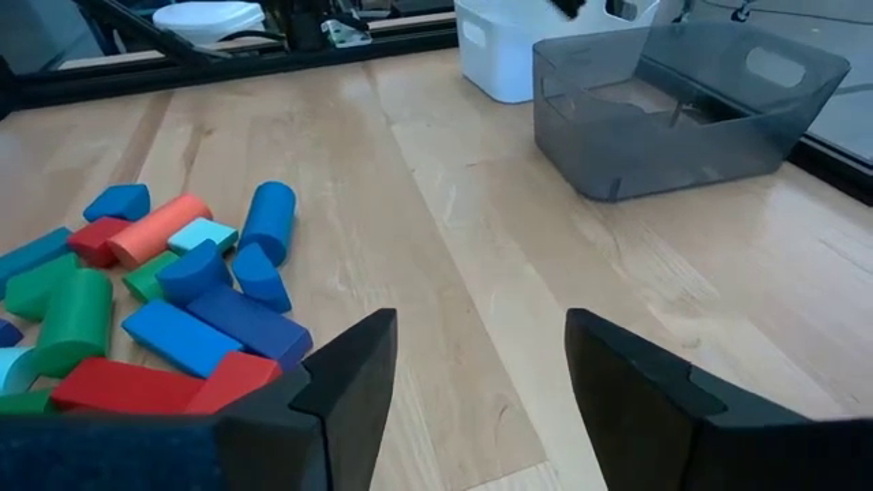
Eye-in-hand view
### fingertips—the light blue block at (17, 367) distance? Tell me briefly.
approx 262 millimetres

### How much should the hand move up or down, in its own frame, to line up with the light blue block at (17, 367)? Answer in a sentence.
Move the gripper 83 millimetres down.

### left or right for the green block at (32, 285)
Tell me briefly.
Left!

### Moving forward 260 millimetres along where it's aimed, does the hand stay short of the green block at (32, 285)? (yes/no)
no

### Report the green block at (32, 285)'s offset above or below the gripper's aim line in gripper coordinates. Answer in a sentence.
The gripper should go 61 millimetres down.

